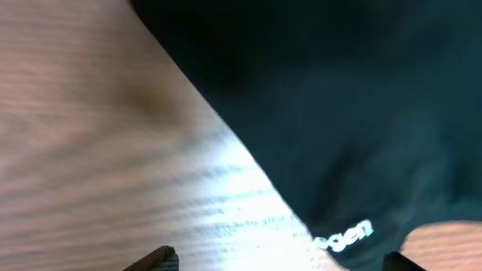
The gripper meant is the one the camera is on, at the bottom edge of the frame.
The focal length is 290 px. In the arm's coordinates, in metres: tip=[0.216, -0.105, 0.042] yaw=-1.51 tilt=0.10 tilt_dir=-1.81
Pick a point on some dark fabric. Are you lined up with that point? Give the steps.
Dark fabric: pixel (389, 99)
Going straight down, the gripper lands at: (270, 178)
Offset right in the image ≈ 0.053 m
Offset up in the image ≈ 0.039 m
Image right, in the arm's axes = (cos(yaw), sin(yaw)) = (cos(-1.51), sin(-1.51)) = (0.061, -0.998)
Image up, in the arm's axes = (-sin(yaw), cos(yaw)) = (0.998, 0.061)
Move = offset right * image right + offset up * image up = 0.053 * (0.061, -0.998) + 0.039 * (0.998, 0.061) = (0.042, -0.051) m
Target = tip + move = (0.216, -0.105) + (0.042, -0.051) = (0.258, -0.156) m
Length of the move = sqrt(0.042^2 + (-0.051)^2) = 0.066 m
Lined up (within 0.02 m)? 0.066 >= 0.02, so no
